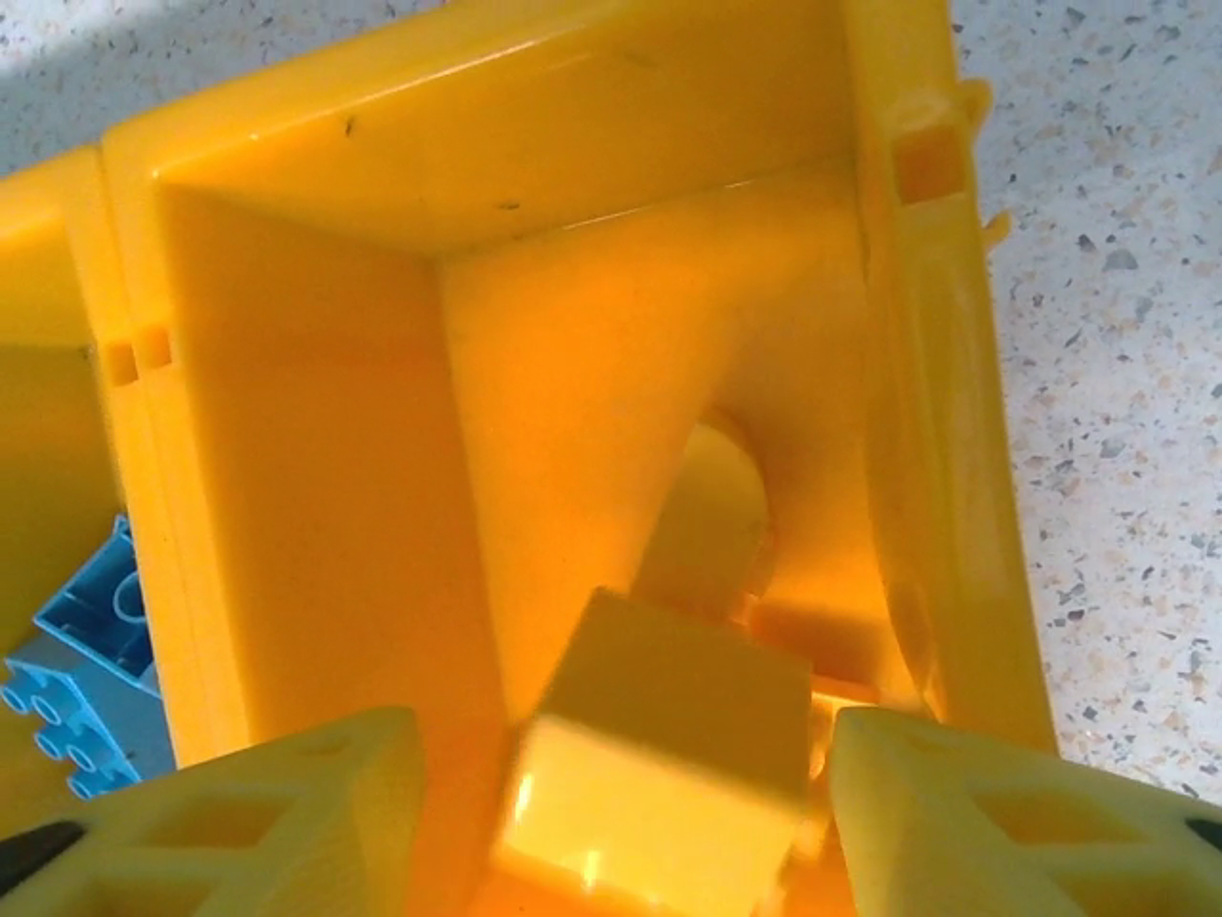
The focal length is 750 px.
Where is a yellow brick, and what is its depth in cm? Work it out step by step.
Position in the image: (659, 782)
Edges: (532, 722), (805, 803)
Apparent size = sqrt((805 - 532)^2 + (803 - 722)^2) = 285 px
True size ≈ 3.9 cm
Depth = focal length * true size / apparent size = 750 * 3.9 / 285 = 10.3 cm
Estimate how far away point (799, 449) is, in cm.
16.0
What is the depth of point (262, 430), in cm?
12.3
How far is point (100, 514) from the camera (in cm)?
21.8
